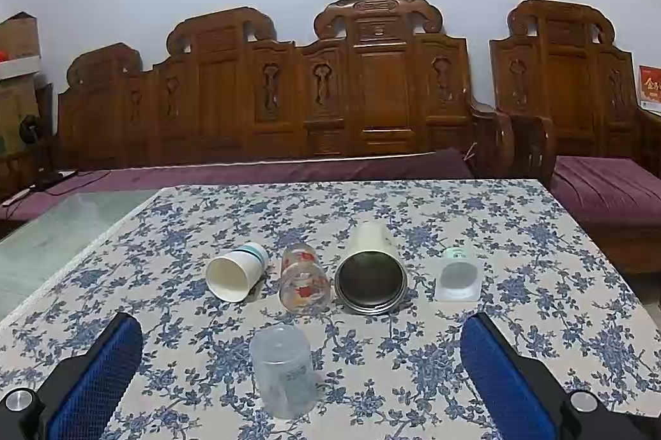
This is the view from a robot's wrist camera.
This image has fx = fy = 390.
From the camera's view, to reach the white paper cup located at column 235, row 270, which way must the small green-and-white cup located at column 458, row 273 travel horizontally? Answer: Left
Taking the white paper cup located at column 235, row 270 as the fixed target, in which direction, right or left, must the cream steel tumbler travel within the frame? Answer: Left
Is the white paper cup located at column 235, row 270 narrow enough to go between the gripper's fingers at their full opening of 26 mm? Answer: No
